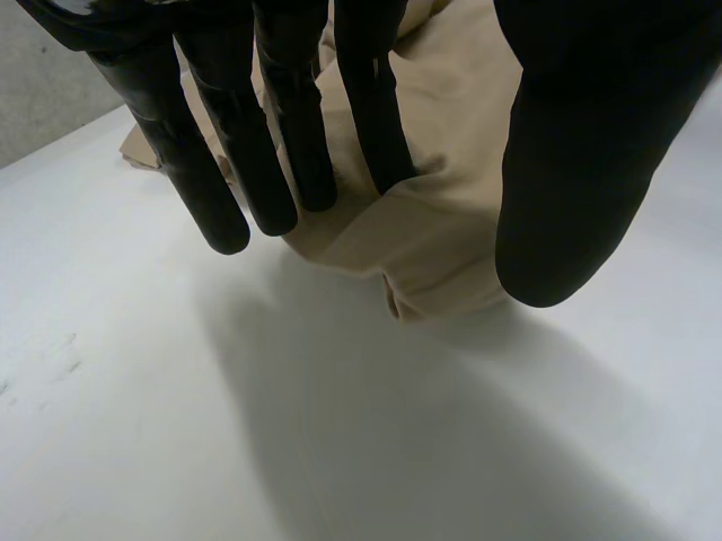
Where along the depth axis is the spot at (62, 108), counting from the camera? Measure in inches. 24.7in.
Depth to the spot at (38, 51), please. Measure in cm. 58.9cm.
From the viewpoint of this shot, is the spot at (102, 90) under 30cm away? No.
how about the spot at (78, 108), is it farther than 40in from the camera No.
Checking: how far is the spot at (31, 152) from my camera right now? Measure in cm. 62.8cm.
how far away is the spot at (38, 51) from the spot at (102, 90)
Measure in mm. 81mm.
